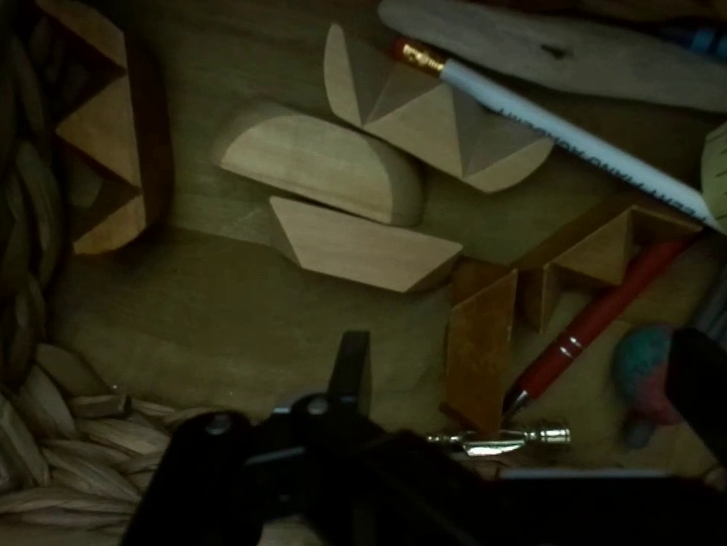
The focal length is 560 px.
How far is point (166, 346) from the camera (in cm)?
21.2
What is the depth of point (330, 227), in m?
0.176
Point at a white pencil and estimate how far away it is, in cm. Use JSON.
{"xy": [623, 165], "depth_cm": 17.4}
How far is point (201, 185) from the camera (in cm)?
19.3
